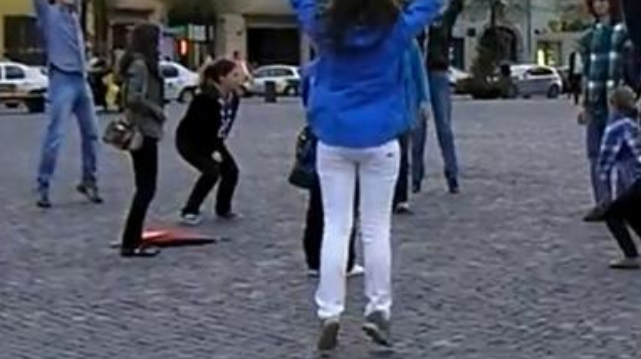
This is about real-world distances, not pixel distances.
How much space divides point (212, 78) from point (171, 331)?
5.66 meters

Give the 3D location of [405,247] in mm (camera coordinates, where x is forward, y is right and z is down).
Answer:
(12746, 584, 469)

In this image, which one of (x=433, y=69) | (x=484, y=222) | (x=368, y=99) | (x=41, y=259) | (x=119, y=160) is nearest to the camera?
(x=368, y=99)

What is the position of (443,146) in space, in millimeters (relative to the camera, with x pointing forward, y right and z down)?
(17275, 1154, -306)

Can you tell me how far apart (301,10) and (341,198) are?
0.88 m

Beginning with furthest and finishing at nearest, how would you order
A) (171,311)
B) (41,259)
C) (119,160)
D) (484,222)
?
(119,160), (484,222), (41,259), (171,311)

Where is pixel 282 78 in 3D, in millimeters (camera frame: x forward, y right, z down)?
(67775, -1377, -3713)

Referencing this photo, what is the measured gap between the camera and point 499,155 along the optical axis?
78.8 feet

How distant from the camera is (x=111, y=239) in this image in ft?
44.1

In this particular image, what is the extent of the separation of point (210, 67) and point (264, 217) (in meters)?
1.37

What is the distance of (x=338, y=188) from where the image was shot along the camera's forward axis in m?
8.40

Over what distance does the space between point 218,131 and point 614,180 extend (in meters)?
4.10

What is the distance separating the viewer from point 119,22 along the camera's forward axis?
77326 millimetres

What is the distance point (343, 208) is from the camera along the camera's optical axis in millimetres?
8436

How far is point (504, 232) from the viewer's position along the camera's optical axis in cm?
1367

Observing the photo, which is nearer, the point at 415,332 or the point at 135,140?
the point at 415,332

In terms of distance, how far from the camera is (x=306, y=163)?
38.2ft

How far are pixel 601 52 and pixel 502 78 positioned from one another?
5527cm

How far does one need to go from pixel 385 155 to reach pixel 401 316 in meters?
1.50

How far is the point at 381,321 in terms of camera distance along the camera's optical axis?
333 inches

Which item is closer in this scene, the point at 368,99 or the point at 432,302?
the point at 368,99

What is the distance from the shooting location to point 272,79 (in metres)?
65.7

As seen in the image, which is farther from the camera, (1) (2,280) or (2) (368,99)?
(1) (2,280)
